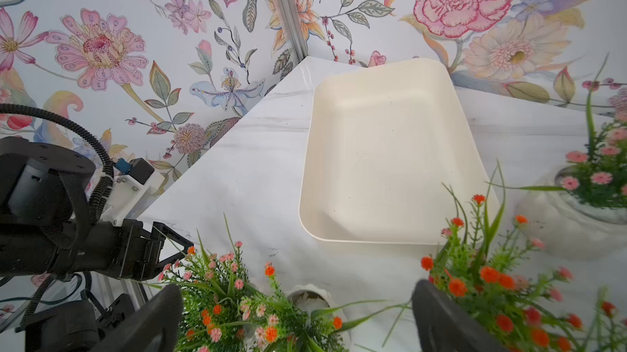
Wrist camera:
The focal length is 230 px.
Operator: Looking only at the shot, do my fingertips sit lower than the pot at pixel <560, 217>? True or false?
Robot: True
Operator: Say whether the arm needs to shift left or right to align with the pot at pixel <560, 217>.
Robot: Right
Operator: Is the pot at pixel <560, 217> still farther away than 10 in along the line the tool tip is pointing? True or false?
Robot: False
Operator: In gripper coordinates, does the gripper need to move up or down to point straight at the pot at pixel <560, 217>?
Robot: Down
